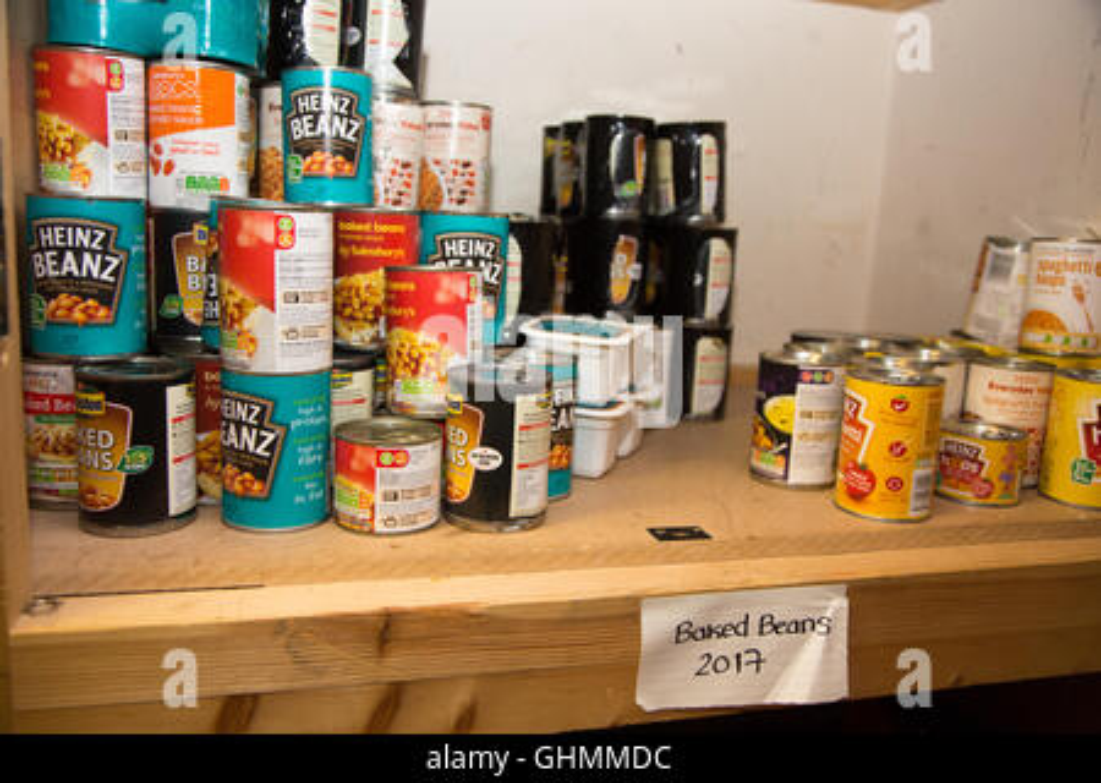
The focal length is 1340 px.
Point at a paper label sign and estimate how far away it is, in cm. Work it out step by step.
Pixel: (745, 649)
Opposite edges: (639, 661), (847, 639)
Size in the image = sqrt((847 - 639)**2 + (661 - 639)**2) = 209 px
Physical size ~ 13.3 cm
Depth = focal length * physical size / size in the image = 1340 * 13.3 / 209 = 85.3 cm
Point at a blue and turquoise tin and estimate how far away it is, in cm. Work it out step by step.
Pixel: (86, 277)
Opposite edges: (81, 199), (91, 358)
Size in the image = sqrt((91 - 81)**2 + (358 - 199)**2) = 159 px
Physical size ~ 10.5 cm
Depth = focal length * physical size / size in the image = 1340 * 10.5 / 159 = 88.5 cm
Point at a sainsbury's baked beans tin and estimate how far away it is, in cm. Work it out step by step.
Pixel: (135, 446)
Opposite edges: (135, 358), (135, 534)
Size in the image = 534 - 358 = 176 px
Physical size ~ 11.2 cm
Depth = focal length * physical size / size in the image = 1340 * 11.2 / 176 = 85.3 cm
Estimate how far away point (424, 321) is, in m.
0.923
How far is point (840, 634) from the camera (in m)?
0.865
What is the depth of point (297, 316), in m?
0.852
